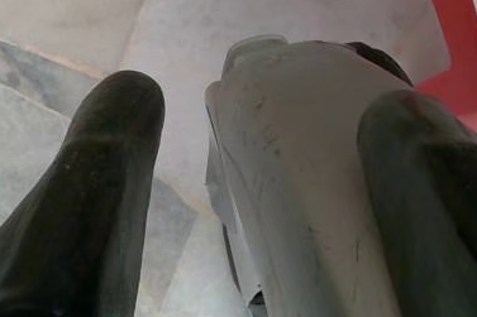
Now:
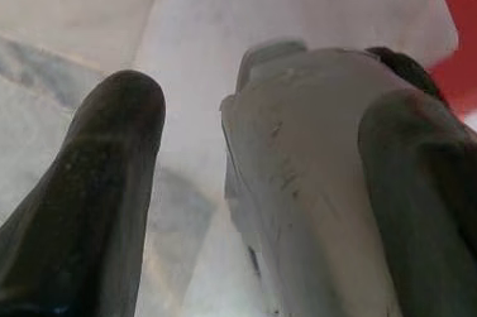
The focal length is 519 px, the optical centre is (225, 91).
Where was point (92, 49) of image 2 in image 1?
[80, 52]
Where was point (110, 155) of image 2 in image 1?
on the gripper
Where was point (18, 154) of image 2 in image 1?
[5, 155]
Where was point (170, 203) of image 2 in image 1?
[152, 210]
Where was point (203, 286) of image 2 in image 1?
[182, 292]
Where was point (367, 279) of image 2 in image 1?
on the gripper
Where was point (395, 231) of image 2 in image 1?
on the gripper
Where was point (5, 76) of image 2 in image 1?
out of view
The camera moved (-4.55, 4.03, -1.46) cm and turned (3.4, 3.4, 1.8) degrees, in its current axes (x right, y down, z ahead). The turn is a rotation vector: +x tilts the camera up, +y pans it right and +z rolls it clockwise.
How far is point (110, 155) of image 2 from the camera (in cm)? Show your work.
In image 1: it moves with the camera, so can't triangulate
Estimated depth: about 7.0 cm
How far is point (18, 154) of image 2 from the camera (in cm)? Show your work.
In image 1: (5, 155)
Lens distortion: small
Without the rotation = (5, 155) rotated by (-3.4, -3.4, -1.8) degrees = (-32, 196)
Shift in x = -32 - 18 = -50 px
Pixels from centre = -32 - 225 = -257 px
Depth = (focal length * move right - pixels from centre * move ahead) / shift = (519 * (-4.55) - (-257) * (-1.46)) / (-50) = (-2361.45 - 375.22) / (-50) = -2736.67 / (-50) = 54.7 cm
